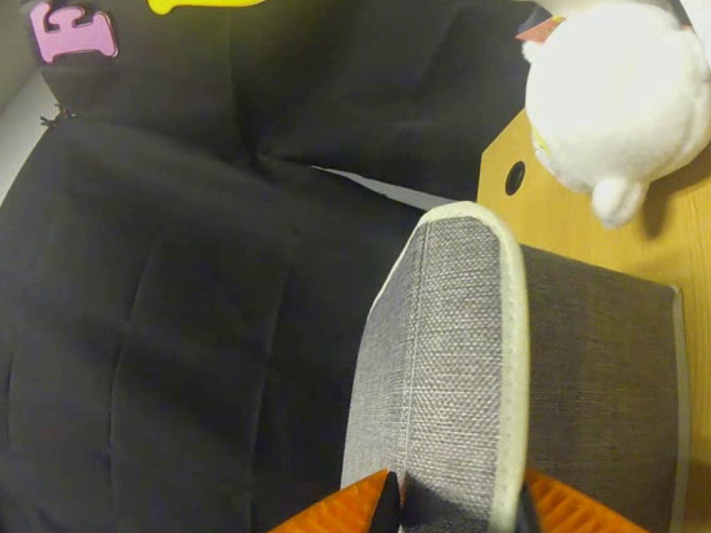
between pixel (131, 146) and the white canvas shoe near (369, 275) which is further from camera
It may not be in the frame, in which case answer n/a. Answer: n/a
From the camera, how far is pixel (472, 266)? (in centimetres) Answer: 15.1 cm
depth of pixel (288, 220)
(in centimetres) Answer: 102.8 cm
